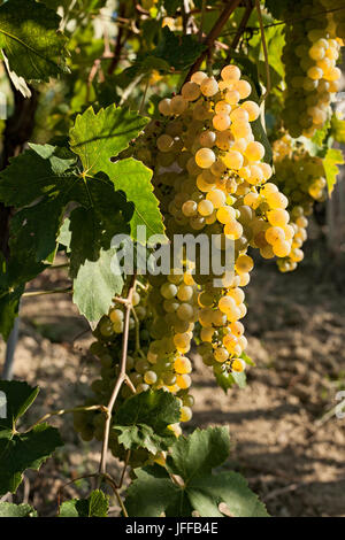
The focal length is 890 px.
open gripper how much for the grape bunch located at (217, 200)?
I'd say 9.7 cm.

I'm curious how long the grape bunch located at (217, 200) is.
About 23.8 cm, I think.

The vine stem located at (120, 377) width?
Roughly 0.6 cm.

